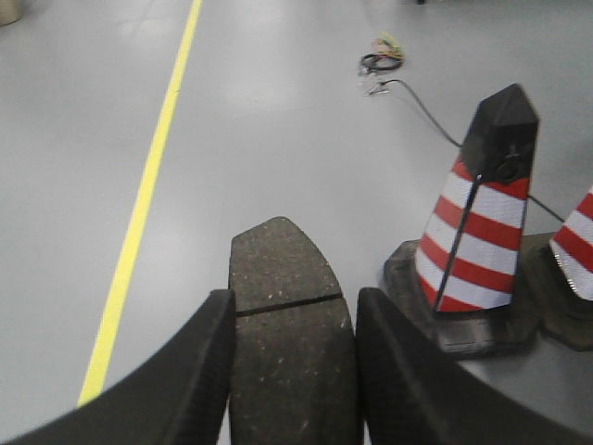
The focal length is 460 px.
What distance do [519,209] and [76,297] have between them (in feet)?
4.067

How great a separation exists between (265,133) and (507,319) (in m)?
1.166

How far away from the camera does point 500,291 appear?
3.611 feet

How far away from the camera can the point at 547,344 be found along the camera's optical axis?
117.0 centimetres

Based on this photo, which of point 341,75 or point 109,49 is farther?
point 109,49

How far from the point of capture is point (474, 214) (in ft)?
3.116

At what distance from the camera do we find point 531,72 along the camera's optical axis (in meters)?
2.060

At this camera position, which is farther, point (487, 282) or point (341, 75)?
point (341, 75)

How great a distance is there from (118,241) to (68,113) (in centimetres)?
94.3

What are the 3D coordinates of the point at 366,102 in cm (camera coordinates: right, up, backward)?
(31.3, 46.1, -201.2)

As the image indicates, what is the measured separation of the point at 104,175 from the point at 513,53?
1.924 meters

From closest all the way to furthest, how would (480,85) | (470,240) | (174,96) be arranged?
(470,240) → (480,85) → (174,96)

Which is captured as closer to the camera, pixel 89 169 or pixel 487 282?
pixel 487 282

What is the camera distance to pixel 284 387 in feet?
0.347

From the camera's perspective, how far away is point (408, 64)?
86.95 inches

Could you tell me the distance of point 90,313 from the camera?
4.429 feet

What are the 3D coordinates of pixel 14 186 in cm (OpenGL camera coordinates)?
(-109.6, 8.0, -180.2)

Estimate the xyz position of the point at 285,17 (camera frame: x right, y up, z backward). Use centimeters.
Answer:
(-5.5, 112.2, -271.2)

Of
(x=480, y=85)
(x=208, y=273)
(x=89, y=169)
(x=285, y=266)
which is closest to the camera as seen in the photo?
(x=285, y=266)

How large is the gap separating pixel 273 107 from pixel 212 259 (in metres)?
0.871

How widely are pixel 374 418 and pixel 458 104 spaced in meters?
2.016

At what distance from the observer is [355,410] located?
0.338 ft

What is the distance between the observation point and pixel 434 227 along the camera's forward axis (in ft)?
3.660
